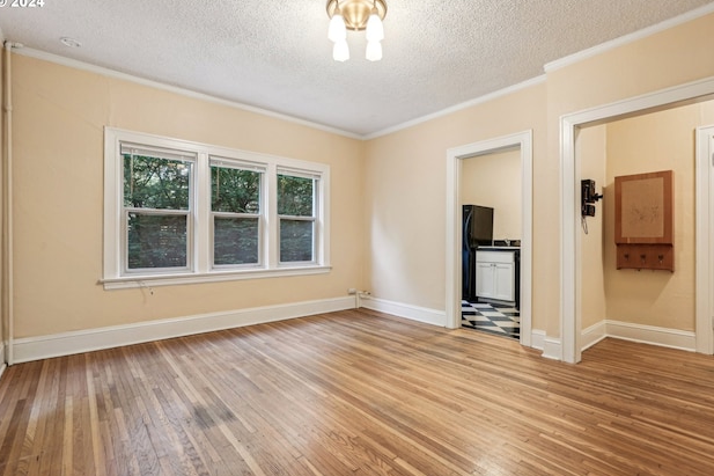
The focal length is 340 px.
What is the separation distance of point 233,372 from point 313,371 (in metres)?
0.67

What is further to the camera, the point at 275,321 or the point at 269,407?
the point at 275,321

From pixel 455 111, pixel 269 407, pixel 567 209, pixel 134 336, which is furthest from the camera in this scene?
pixel 455 111

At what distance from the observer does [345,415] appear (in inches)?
86.5

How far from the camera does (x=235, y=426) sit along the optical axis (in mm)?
2060

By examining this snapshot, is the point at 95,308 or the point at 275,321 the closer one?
the point at 95,308

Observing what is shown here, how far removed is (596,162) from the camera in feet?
12.5

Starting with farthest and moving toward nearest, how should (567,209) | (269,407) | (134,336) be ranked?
(134,336)
(567,209)
(269,407)

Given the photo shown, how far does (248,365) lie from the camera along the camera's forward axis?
3.06 metres

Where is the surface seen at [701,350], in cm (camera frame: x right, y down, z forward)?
(333, 108, 328)

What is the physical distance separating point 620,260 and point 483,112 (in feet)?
7.52

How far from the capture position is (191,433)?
78.2 inches

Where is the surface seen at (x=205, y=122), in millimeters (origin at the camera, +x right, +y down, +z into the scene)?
(-1810, -1383, 4157)

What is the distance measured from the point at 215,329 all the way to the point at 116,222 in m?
1.59

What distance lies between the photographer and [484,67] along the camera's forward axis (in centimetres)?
333

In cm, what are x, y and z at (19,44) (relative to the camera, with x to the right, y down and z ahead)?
(-294, -168, 305)

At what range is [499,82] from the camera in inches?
144

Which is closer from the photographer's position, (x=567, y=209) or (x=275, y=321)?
(x=567, y=209)

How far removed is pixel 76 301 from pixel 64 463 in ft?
6.98

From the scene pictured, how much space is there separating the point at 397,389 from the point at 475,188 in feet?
17.8

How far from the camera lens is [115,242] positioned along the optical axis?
3561 millimetres

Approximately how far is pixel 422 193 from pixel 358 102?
1467mm

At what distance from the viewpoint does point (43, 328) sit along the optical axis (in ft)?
10.5
